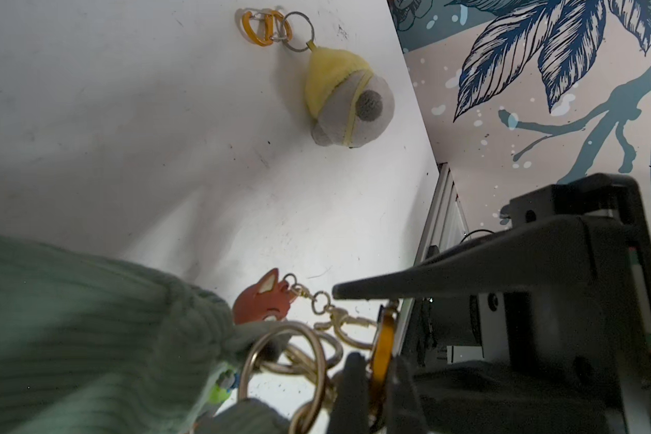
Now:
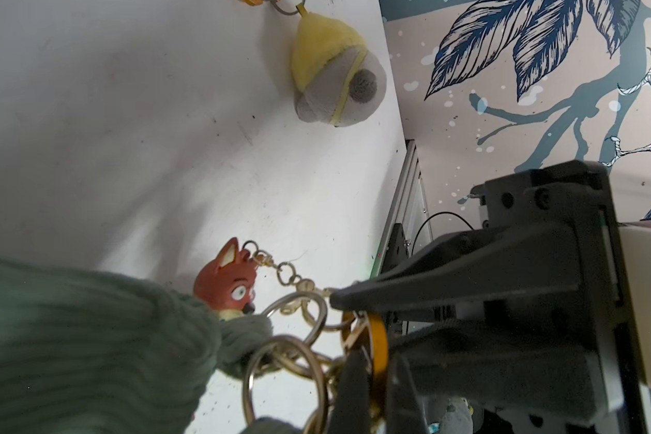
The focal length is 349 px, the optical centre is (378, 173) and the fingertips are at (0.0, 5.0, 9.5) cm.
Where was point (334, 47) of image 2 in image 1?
[340, 74]
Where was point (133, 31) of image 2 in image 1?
[155, 75]
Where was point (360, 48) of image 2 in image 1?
[364, 72]
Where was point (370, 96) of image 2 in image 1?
[377, 115]
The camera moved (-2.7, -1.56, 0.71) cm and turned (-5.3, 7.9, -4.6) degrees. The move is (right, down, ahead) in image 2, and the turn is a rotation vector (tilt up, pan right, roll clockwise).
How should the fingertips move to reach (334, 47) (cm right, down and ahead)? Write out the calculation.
Match in image 1: (340, 74)
Lens distortion: small
With the camera's turn undone = (340, 74) rotated by (5.3, -7.9, 4.6) degrees = (298, 30)
Disparity in x = 298 - 334 = -36 px
Pixels from centre = 298 - 378 = -80 px
Depth = (focal length * move right - pixels from centre * move ahead) / disparity = (349 * (-2.7) - (-80) * 0.71) / (-36) = (-942.3 - (-56.8)) / (-36) = -885.5 / (-36) = 24.6 cm
Right of the camera: about -3.1 cm
Down from the camera: about -8.3 cm
Offset = (right, down, depth) - fingertips = (-3.1, -8.3, 24.6) - (0.0, 5.0, 9.5) = (-3.1, -13.3, 15.1) cm
Between the fingers? no
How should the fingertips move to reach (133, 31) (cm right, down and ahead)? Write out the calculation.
Match in image 1: (155, 75)
Lens distortion: small
With the camera's turn undone = (155, 75) rotated by (5.3, -7.9, 4.6) degrees = (82, 4)
Disparity in x = 82 - 133 = -51 px
Pixels from centre = 82 - 378 = -296 px
Depth = (focal length * move right - pixels from centre * move ahead) / disparity = (349 * (-2.7) - (-296) * 0.71) / (-51) = (-942.3 - (-210.16)) / (-51) = -732.14 / (-51) = 14.4 cm
Right of the camera: about -10.1 cm
Down from the camera: about -5.5 cm
Offset = (right, down, depth) - fingertips = (-10.1, -5.5, 14.4) - (0.0, 5.0, 9.5) = (-10.1, -10.5, 4.9) cm
Between the fingers? no
